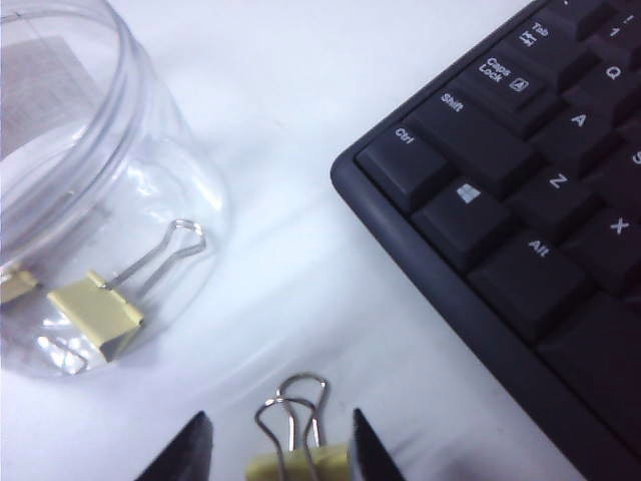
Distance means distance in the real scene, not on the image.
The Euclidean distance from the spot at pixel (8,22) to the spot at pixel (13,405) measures 119 mm.
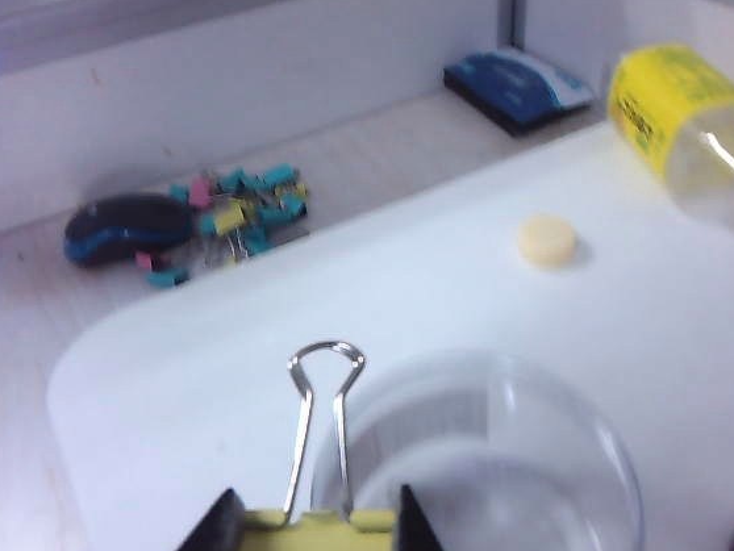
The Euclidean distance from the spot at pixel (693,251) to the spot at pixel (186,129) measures 422 mm.
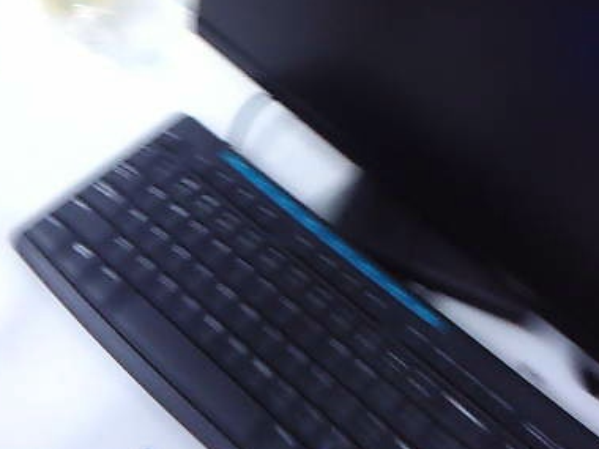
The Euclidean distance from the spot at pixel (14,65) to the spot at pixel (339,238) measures 290 mm.
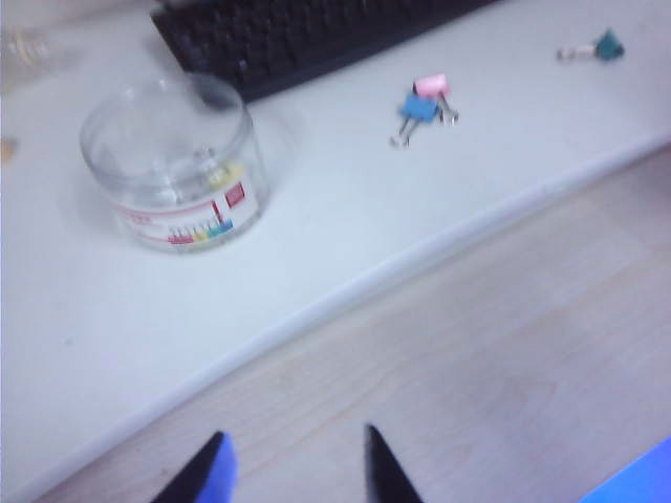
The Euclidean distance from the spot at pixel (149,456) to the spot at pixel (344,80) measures 321 mm.
